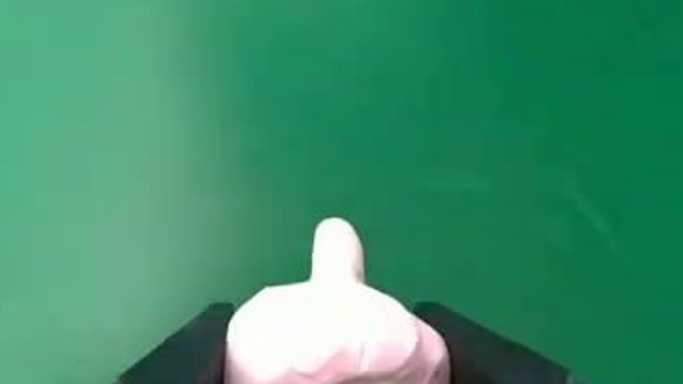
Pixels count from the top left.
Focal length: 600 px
What's the camera depth reading for the small white garlic-like bulb at (x=333, y=362) (cm)?
8.1 cm
I need to know: is the spot at (x=10, y=180) over 11 cm from the camera?
Yes
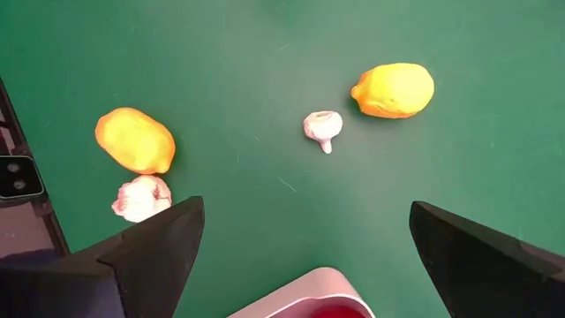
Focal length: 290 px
What's the camera depth reading for the small garlic bulb at (x=322, y=128) (cm)?
25.7 cm
I need to know: is the spot at (x=466, y=301) over 3 cm from the camera?
Yes
